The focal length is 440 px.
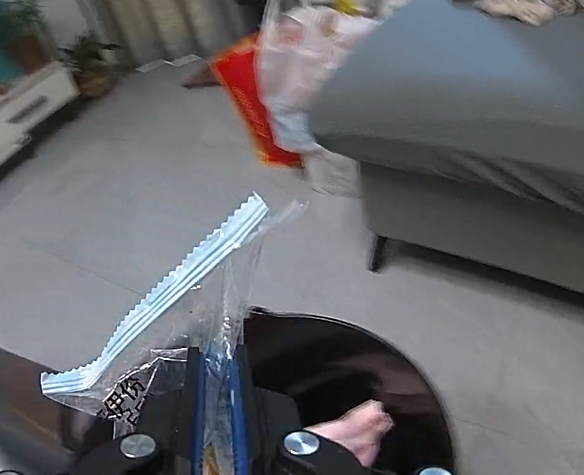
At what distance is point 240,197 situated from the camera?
3.802 ft

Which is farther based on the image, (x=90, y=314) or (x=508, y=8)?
(x=90, y=314)

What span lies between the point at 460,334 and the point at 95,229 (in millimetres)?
1037

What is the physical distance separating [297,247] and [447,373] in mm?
438

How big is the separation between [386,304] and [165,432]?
750mm

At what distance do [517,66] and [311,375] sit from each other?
51.7cm

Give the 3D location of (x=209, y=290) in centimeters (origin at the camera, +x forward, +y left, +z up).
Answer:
(11.5, 2.2, -1.4)

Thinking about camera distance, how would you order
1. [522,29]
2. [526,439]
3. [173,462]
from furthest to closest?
[522,29] > [526,439] > [173,462]

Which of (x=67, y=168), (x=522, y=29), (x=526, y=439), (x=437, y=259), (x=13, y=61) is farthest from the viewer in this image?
(x=13, y=61)

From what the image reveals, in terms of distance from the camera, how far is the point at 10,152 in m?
1.73

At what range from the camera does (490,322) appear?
0.71 m

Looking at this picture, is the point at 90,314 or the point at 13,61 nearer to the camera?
the point at 90,314

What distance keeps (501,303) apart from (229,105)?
50.99 inches

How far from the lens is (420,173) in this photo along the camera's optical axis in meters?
0.59

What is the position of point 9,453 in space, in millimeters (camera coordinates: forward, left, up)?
(264, 222, -177)

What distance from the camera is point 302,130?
0.96 meters

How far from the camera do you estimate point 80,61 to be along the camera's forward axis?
7.007ft

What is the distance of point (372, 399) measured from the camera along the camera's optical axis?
0.923ft

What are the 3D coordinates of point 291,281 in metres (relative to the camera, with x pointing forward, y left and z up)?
(0.891, 0.000, -0.091)

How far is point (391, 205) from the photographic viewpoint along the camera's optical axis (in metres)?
0.72

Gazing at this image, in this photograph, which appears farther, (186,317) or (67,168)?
(67,168)

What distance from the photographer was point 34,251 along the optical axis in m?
1.21

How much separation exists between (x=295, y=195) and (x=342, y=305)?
387mm
